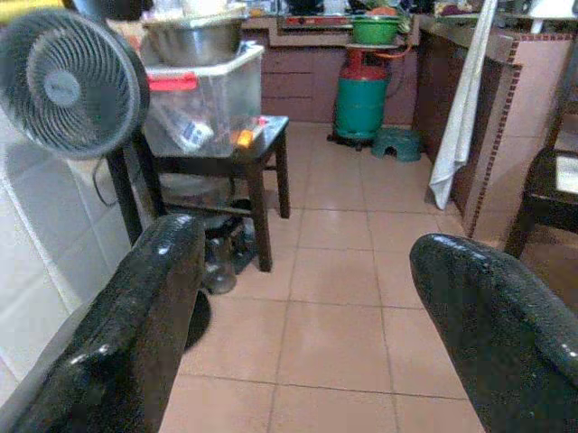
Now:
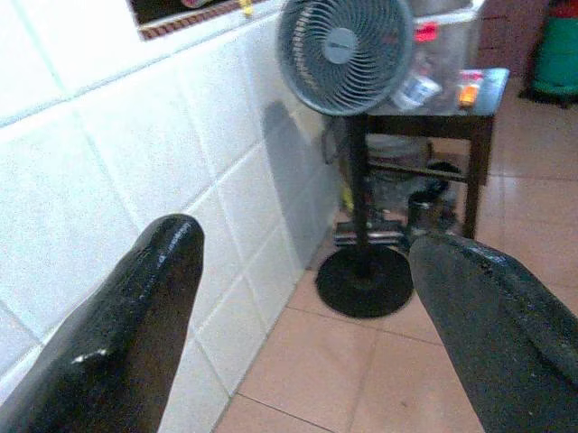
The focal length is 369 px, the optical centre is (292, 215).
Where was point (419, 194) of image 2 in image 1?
[211, 231]
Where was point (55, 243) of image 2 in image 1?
out of view
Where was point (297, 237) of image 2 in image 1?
[81, 286]
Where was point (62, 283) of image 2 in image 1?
out of view
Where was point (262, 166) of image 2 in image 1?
[11, 212]
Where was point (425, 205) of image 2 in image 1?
[216, 240]
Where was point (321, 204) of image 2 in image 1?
[118, 247]
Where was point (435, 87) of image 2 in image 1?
[209, 131]
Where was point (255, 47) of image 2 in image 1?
out of view
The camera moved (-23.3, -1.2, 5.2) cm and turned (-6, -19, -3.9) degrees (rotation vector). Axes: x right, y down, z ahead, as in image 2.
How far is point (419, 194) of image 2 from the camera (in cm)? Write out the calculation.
Match in image 1: (211, 231)
Lens distortion: small
Corrected for the turn = (211, 231) rotated by (6, 19, 3.9) degrees = (335, 191)
Shift in x = 335 - 419 = -84 px
Pixels from centre = 335 - 292 = 43 px
Depth = (focal length * move right - pixels from centre * move ahead) / shift = (369 * (-23.3) - 43 * 5.2) / (-84) = (-8597.7 - 223.6) / (-84) = -8821.3 / (-84) = 105.0 cm
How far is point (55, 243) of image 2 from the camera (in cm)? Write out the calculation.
Match in image 1: out of view, so can't triangulate
Estimated depth: about 45.8 cm
